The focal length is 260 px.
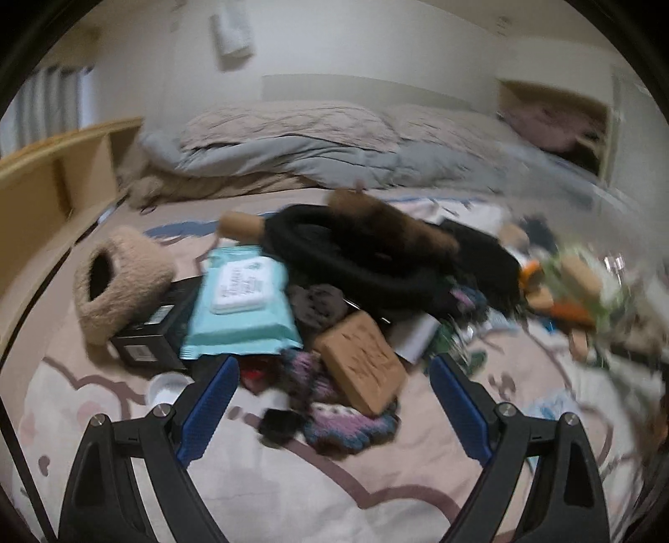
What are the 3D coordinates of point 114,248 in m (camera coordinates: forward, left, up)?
(0.187, 0.219, 0.037)

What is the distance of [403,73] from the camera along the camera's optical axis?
2.990 ft

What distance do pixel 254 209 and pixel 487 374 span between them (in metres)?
0.547

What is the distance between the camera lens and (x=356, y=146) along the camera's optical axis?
680 millimetres

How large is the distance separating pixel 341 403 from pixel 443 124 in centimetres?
101.7

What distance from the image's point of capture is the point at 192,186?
0.602 metres

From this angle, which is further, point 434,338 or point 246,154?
point 246,154

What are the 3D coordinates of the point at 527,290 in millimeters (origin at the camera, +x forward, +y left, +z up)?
(279, -270, -6)

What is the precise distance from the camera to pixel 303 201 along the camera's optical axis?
596 mm

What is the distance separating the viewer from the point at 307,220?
0.283 m

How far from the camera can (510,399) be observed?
0.181 meters

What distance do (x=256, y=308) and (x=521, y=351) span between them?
0.952 feet

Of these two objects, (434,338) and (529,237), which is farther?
(529,237)

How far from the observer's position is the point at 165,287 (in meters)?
0.223

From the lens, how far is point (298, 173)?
0.662 metres

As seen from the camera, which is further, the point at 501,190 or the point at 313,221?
the point at 501,190

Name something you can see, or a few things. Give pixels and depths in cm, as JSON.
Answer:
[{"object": "cardboard tube", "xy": [241, 224], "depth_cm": 31.8}, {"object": "brown embossed block", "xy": [359, 363], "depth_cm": 18.9}, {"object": "black box", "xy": [150, 334], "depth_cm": 17.0}, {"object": "teal wipes pack", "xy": [242, 309], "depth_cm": 21.6}]

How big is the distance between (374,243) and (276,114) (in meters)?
0.673
